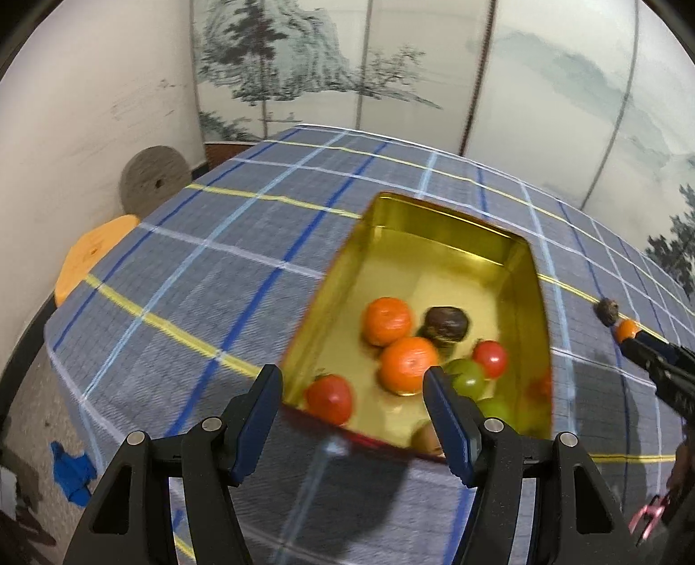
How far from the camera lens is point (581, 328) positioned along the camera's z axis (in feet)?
0.771

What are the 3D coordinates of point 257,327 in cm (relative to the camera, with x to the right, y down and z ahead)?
(-7.4, 3.6, 21.7)

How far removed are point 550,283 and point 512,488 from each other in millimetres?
326

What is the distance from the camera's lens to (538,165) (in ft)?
2.308

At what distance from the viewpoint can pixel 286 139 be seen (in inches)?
20.56

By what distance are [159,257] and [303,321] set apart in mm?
224

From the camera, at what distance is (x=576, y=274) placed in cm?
30.0

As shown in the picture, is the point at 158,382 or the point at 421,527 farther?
the point at 158,382

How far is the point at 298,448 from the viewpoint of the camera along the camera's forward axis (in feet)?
0.508

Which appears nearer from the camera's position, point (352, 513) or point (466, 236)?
point (352, 513)

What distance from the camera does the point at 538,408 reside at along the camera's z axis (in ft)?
0.470

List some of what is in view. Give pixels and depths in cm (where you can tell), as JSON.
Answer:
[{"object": "grey stone disc", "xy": [153, 179], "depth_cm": 113.5}, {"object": "dark fruit", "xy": [447, 323], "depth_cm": 19.5}, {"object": "blue rag", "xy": [72, 469]}, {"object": "gold tin tray", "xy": [448, 216], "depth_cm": 27.3}, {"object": "orange stool", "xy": [87, 258]}, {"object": "painted folding screen", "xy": [395, 69], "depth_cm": 78.8}]

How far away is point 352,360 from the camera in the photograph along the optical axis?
0.663 ft

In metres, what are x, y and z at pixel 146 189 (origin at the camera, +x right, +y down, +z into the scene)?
(-1.059, -0.508, 1.114)

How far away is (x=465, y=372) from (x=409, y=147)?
20.04 inches

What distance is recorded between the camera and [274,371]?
4.15 inches

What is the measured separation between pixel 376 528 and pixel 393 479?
36mm

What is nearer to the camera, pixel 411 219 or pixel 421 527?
pixel 421 527
